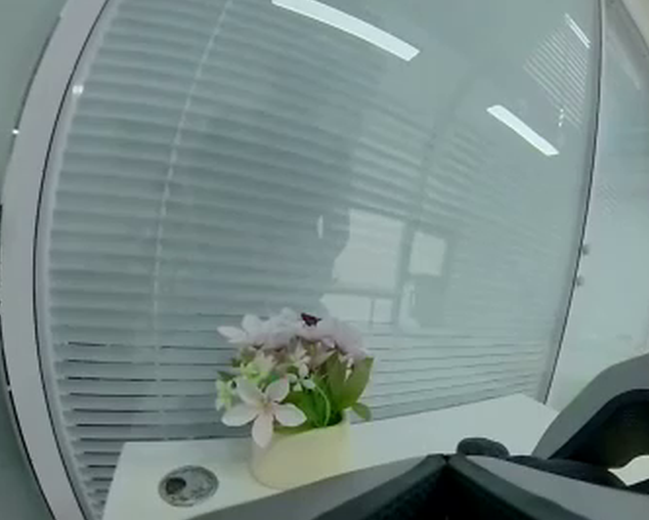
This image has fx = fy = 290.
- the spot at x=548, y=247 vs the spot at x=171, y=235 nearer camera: spot at x=171, y=235
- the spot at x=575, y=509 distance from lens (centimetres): 3.6
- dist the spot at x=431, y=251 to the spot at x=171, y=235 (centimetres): 38.8
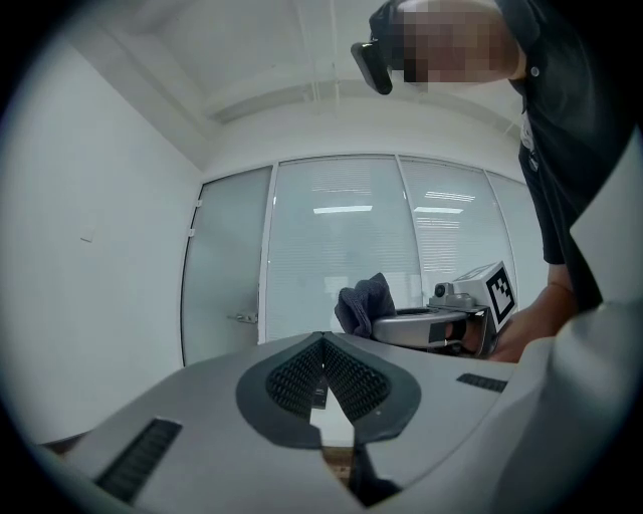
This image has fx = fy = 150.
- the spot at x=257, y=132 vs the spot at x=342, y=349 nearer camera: spot at x=342, y=349
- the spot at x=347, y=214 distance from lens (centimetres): 108.0
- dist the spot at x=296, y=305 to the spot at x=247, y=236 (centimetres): 68.1
